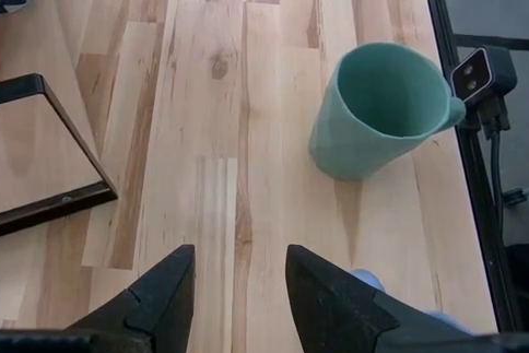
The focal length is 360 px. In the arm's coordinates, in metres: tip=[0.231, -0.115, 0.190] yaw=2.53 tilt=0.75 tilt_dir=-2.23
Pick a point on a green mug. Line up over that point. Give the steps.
Green mug: at (386, 104)
Where the gripper would land: (217, 317)
Error right in the image ≈ 0.152 m
Error up in the image ≈ 0.180 m
Image right, in the arm's axes = (cos(yaw), sin(yaw)) = (cos(2.53), sin(2.53)) = (-0.819, 0.574)
Image up, in the arm's axes = (-sin(yaw), cos(yaw)) = (-0.574, -0.819)
Move = error right × image right + error up × image up = 0.152 × (-0.819, 0.574) + 0.180 × (-0.574, -0.819) = (-0.228, -0.060) m
Goal = tip + move = (0.231, -0.115) + (-0.228, -0.060) = (0.003, -0.175) m
Length of the move = √((-0.228)² + (-0.060)²) = 0.236 m
Lined up before moving (within 0.02 m)? 0.236 ≥ 0.02, so no
